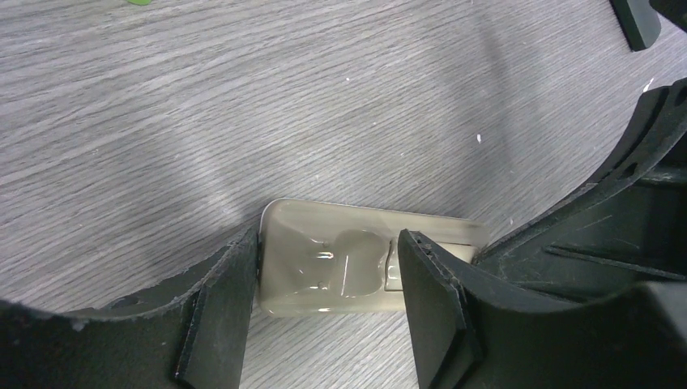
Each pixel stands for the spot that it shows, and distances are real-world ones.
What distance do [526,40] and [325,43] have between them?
15.8 cm

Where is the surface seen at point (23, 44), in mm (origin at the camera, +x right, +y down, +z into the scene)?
(-107, -50, 116)

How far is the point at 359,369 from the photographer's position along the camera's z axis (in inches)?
7.04

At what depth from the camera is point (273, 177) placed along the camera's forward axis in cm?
15.7

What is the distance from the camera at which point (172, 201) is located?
5.43 inches

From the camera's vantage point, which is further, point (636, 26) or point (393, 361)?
point (636, 26)

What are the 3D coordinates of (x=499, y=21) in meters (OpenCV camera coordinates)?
(0.103, -0.114, 0.228)

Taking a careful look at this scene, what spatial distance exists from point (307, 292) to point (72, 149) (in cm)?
10.3

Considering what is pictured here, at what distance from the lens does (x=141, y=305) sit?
0.072 m

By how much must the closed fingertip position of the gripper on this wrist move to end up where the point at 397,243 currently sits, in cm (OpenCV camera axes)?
(2.9, 0.5, 1.9)

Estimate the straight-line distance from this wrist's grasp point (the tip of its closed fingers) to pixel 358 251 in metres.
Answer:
0.016

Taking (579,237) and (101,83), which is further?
(579,237)

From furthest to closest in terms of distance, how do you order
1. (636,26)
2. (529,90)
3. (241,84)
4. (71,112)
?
1. (636,26)
2. (529,90)
3. (241,84)
4. (71,112)

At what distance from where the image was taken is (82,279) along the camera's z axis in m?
0.124

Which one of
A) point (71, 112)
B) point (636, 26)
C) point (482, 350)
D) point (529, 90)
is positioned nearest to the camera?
point (482, 350)

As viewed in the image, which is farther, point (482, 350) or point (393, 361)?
point (393, 361)

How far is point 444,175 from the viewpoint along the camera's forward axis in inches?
8.08

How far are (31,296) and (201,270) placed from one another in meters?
0.070

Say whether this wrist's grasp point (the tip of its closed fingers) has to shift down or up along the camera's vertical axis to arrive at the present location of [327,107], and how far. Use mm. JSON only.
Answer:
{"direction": "up", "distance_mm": 61}

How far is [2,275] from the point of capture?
0.375 feet

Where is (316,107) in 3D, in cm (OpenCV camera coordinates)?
(-1.3, -4.2, 16.7)

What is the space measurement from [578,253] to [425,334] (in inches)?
3.61

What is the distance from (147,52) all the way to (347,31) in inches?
3.61

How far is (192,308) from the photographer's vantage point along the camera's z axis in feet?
0.258

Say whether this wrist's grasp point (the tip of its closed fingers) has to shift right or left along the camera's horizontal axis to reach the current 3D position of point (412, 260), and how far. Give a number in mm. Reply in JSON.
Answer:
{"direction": "right", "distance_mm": 28}

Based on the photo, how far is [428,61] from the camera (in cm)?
19.9

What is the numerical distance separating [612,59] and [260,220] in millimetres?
328
